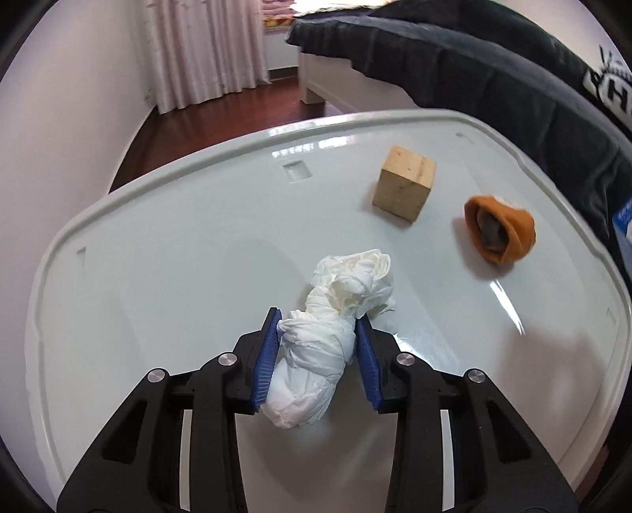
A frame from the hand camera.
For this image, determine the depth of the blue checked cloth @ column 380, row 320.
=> I can't find the blue checked cloth in this picture.
depth from camera for the spot at column 243, row 252
=> ~0.149 m
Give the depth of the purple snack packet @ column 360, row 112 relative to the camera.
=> The camera can't see the purple snack packet from here.
Point to the raw matt wood block, then give the depth in m.
=> column 405, row 183, 0.136 m
From the camera, how far is the spot at column 303, row 340?
=> ~0.091 m
Give me the depth of the crumpled white paper wad @ column 335, row 315.
=> ~0.099 m
